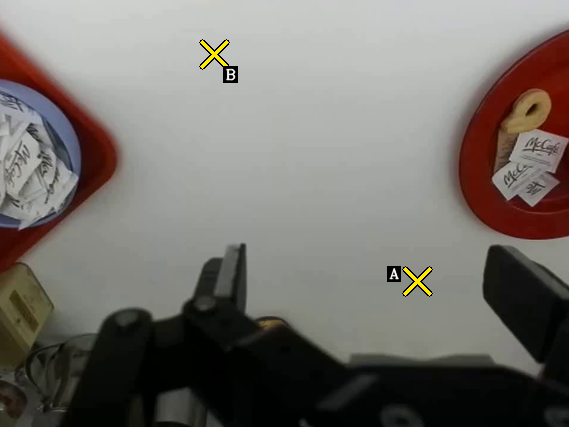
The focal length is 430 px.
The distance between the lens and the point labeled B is 17.6 inches.
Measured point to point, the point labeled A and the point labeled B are 15.9 inches apart.
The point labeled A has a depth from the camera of 24.1 inches.
